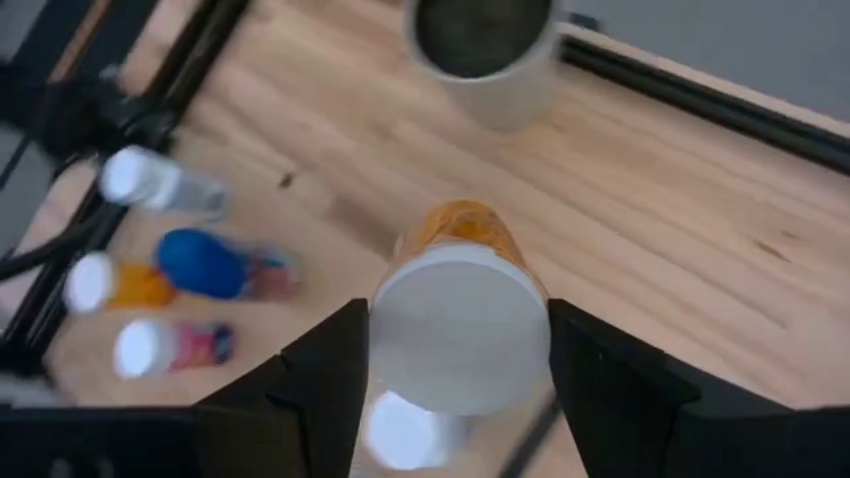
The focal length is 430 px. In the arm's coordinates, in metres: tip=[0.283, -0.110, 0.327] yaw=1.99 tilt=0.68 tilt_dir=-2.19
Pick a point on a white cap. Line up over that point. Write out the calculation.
White cap: at (457, 331)
Going straight down, the gripper lands at: (461, 315)
Gap right in the picture ~ -0.001 m
Gap up in the picture ~ -0.004 m
Picture right, in the arm's axes = (cos(yaw), sin(yaw)) = (cos(1.99), sin(1.99)) = (-0.407, 0.913)
Picture up, in the arm's axes = (-sin(yaw), cos(yaw)) = (-0.913, -0.407)
Move = gap right * picture right + gap up * picture up = -0.001 * (-0.407, 0.913) + (-0.004) * (-0.913, -0.407) = (0.004, 0.001) m
Goal = tip + move = (0.283, -0.110) + (0.004, 0.001) = (0.287, -0.109) m
Length of the move = sqrt(0.004**2 + 0.001**2) = 0.004 m
Already lined up (within 0.02 m)? 0.004 < 0.02, so yes
